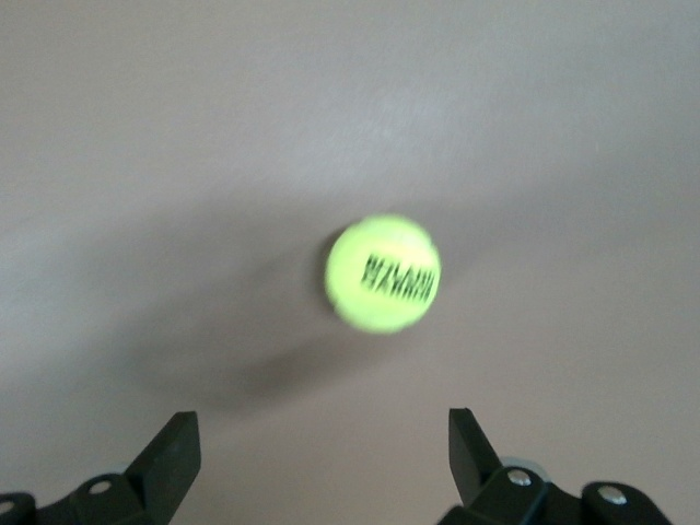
The distance from the camera to the point at (651, 257) is 0.310 m.
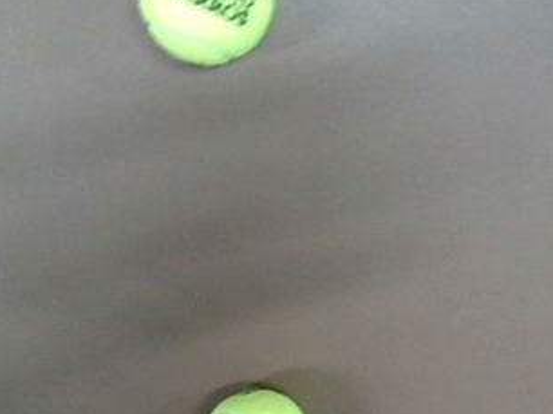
The distance from the camera to the point at (69, 190) is 0.428 m.
